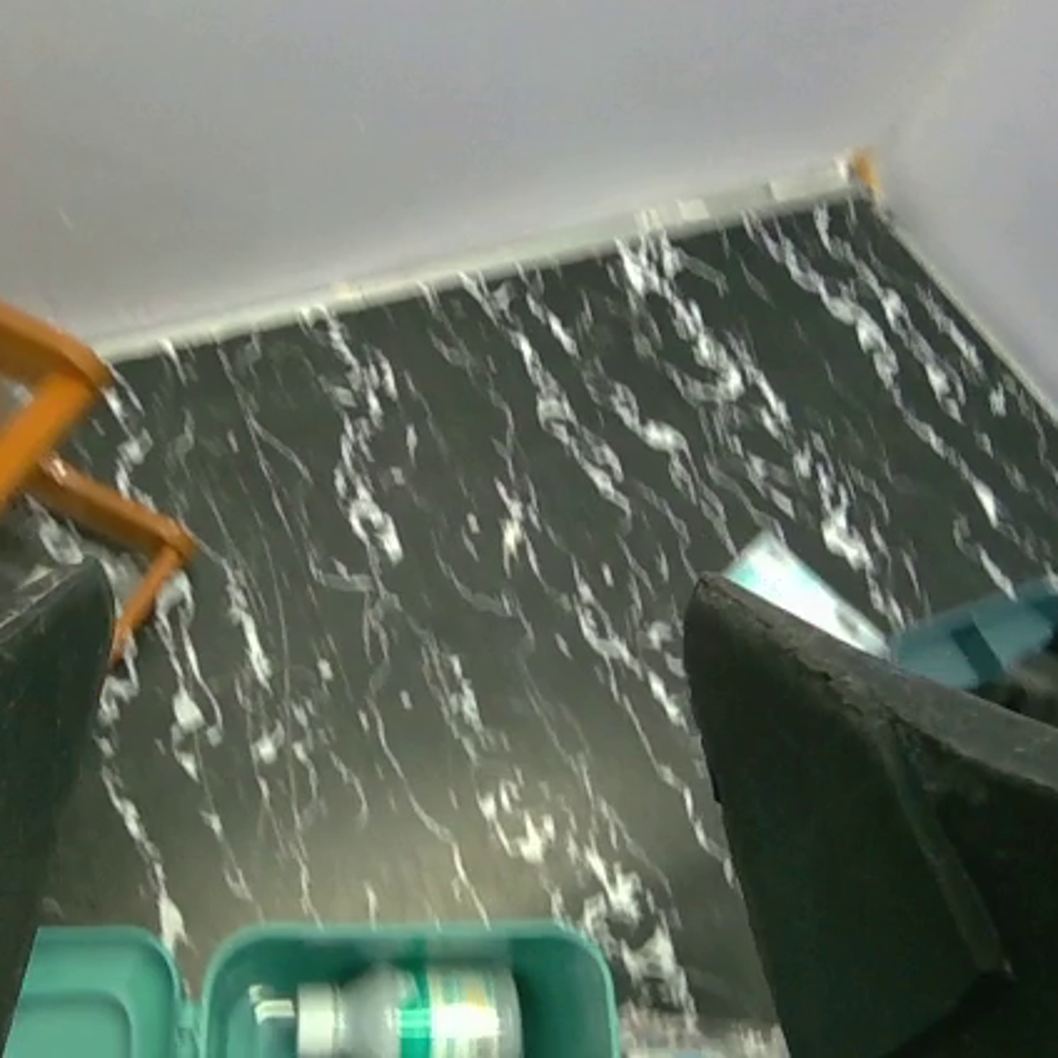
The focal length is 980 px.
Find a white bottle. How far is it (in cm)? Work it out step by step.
Position in the image: (440, 1009)
Endpoints: (298, 1011), (517, 1011)
Size in pixels = 517 - 298 = 219 px
Physical size ≈ 9.8 cm
Depth = focal length · physical size / size in pixels = 980 · 9.8 / 219 = 43.9 cm
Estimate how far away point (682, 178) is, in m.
0.812
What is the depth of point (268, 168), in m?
0.627
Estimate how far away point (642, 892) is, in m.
0.516
